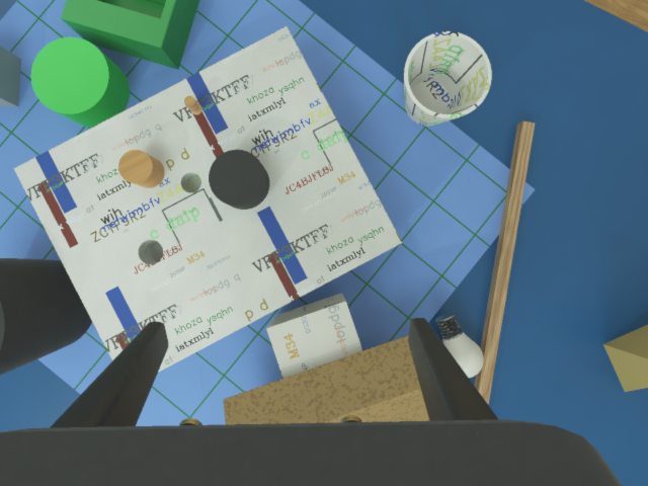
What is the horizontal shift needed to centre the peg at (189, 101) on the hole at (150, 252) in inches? ~3.3 inches
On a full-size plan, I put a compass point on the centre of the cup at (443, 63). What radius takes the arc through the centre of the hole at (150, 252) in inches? ~8.0 inches
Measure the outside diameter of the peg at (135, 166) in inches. ~0.7 inches
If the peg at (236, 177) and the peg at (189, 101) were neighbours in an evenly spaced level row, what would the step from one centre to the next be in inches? ~2.0 inches
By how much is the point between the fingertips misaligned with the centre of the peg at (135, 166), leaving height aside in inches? ~4.4 inches
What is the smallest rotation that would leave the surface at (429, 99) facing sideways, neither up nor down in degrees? ~90 deg
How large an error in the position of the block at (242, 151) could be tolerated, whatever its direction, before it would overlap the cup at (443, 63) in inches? ~1.9 inches
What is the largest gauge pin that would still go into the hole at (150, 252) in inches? ~0.6 inches
